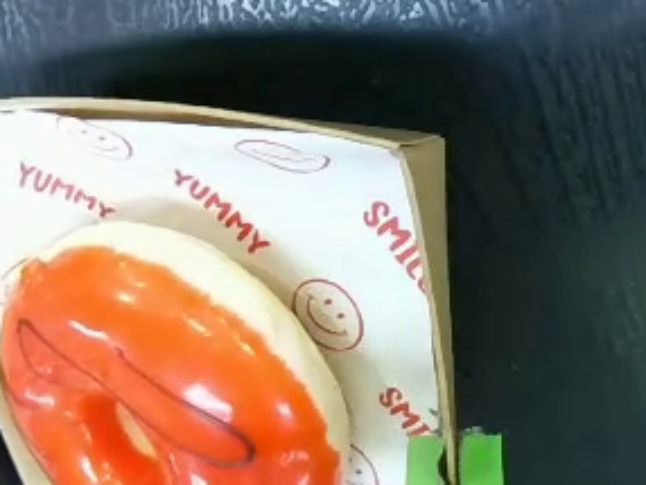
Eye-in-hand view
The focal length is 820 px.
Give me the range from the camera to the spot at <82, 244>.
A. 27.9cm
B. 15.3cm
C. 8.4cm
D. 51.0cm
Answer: B
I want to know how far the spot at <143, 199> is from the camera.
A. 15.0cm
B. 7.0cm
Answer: A
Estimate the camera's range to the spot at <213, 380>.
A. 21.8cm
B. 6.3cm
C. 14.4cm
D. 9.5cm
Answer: C
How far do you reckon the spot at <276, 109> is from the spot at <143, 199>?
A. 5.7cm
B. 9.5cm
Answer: A
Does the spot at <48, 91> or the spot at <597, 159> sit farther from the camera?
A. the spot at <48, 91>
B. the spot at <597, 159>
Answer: A
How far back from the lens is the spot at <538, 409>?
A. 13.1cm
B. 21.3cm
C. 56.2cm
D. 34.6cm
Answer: B
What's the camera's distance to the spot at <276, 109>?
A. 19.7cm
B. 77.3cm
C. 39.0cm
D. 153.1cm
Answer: A
